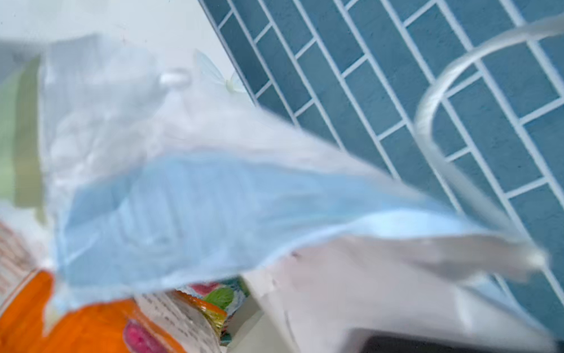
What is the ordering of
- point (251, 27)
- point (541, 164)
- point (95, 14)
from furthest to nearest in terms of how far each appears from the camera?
point (251, 27)
point (541, 164)
point (95, 14)

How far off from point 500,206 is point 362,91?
0.20 meters

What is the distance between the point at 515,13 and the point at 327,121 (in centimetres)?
20.8

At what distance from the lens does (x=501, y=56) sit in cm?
49.6

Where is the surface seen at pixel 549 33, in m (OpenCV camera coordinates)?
(0.240, -0.122, 0.476)

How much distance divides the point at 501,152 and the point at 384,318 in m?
0.45

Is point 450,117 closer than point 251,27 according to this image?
Yes

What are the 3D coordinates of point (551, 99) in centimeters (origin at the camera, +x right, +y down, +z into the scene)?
(25.2, -6.5, 48.4)

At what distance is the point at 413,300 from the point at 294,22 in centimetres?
53.1

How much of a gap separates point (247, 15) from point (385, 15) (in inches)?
7.65

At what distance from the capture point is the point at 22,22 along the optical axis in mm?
304

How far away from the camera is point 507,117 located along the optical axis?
502mm

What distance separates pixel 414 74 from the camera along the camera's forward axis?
0.53 meters

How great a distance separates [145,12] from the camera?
1.488 feet

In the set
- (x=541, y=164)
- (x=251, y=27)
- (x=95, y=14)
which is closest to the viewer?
(x=95, y=14)

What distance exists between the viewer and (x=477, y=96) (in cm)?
50.9

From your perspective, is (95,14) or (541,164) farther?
(541,164)

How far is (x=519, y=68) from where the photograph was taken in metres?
0.49

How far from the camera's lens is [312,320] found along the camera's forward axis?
118mm

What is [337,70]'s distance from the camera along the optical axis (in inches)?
22.48

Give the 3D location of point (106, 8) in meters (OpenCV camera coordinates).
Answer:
(-0.192, -0.172, 0.401)

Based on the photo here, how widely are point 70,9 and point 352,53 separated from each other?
0.35m
